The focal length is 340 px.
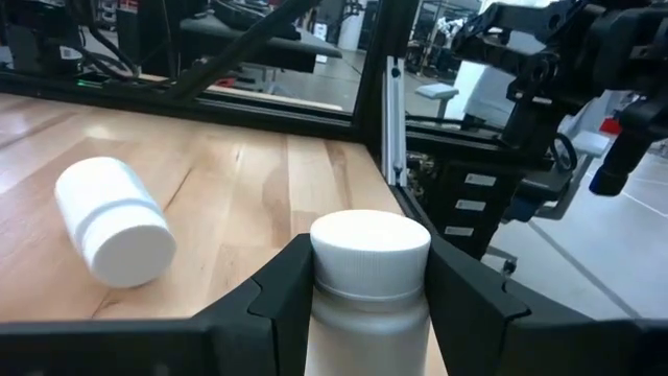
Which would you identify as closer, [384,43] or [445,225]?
[384,43]

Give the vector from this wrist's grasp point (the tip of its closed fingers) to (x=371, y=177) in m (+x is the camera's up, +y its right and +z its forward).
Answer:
(0.034, 0.024, 0.230)

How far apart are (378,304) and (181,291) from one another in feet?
0.409

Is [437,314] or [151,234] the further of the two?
[151,234]

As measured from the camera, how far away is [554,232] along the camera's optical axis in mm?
2000

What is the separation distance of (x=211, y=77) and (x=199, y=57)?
404mm

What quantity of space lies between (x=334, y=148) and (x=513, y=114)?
273 millimetres

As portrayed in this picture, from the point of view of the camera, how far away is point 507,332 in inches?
2.38

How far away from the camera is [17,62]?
1.128ft

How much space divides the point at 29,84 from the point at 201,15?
20.23 inches

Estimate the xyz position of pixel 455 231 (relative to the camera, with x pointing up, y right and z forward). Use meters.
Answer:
(-0.056, 0.169, 0.481)

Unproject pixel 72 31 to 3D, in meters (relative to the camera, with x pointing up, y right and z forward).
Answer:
(0.166, -0.273, 0.346)

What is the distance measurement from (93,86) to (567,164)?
0.612 metres

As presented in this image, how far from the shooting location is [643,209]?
8.771 feet

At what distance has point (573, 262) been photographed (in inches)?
68.61

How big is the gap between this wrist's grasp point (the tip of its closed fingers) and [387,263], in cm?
2.5

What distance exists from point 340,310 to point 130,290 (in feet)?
0.419

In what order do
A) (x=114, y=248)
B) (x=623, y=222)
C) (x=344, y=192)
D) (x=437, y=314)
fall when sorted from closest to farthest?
(x=437, y=314) → (x=114, y=248) → (x=344, y=192) → (x=623, y=222)

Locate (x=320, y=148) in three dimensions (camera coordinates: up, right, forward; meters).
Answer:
(0.048, -0.018, 0.379)

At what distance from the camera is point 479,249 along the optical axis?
504mm

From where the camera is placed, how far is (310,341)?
0.316ft

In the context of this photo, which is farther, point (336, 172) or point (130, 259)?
point (336, 172)

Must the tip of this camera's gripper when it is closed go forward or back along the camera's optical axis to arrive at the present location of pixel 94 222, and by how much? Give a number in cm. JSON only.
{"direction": "forward", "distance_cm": 4.3}

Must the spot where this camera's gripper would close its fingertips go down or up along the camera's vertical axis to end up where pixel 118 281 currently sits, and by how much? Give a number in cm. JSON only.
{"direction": "down", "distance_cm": 2.3}

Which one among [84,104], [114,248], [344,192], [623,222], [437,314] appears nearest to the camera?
[437,314]

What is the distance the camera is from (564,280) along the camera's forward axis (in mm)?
1571

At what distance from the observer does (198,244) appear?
0.204 m
